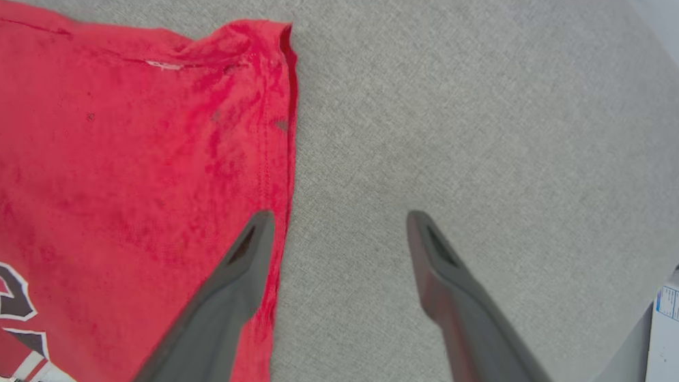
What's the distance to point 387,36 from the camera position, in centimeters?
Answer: That's 21.4 centimeters.
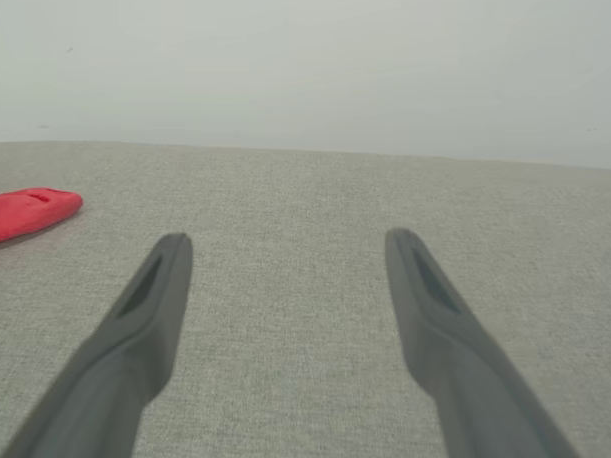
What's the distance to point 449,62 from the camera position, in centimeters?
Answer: That's 61.0 centimeters.
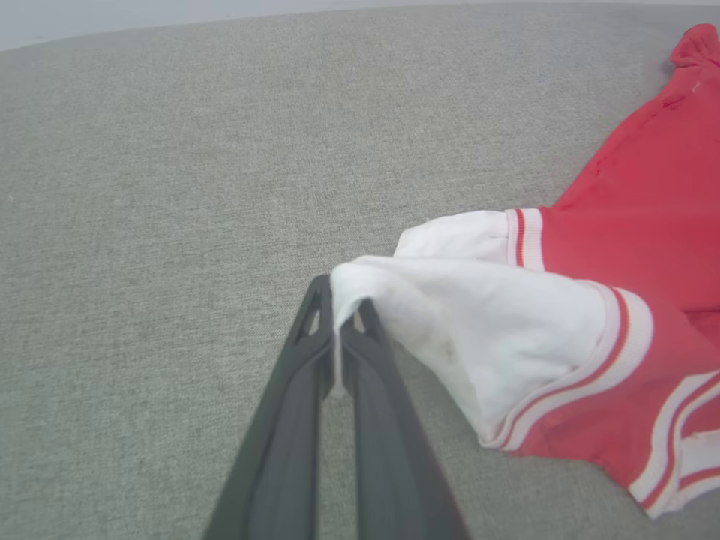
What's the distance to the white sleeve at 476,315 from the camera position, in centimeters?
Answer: That's 11.3 centimeters.
